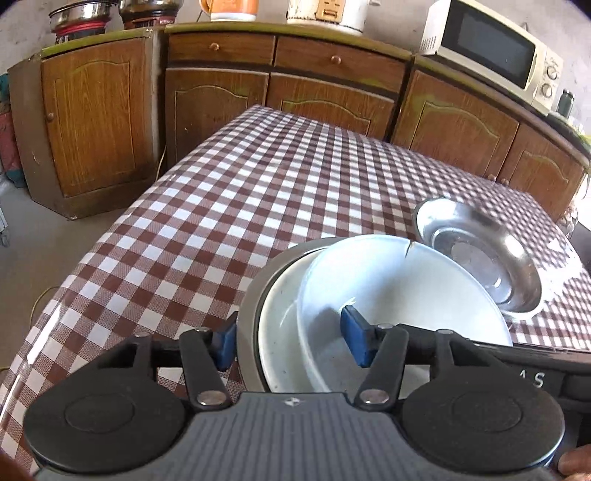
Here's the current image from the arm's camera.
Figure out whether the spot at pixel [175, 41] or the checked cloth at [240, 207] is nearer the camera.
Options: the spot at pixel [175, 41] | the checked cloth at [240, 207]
the checked cloth at [240, 207]
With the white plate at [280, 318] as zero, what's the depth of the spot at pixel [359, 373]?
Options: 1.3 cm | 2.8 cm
2.8 cm
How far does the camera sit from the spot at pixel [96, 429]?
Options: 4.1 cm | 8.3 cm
4.1 cm
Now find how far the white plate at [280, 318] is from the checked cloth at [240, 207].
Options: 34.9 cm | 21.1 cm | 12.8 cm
21.1 cm
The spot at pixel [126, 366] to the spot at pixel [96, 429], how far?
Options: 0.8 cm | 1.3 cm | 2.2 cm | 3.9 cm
3.9 cm
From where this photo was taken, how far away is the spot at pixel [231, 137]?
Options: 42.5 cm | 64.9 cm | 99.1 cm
42.5 cm
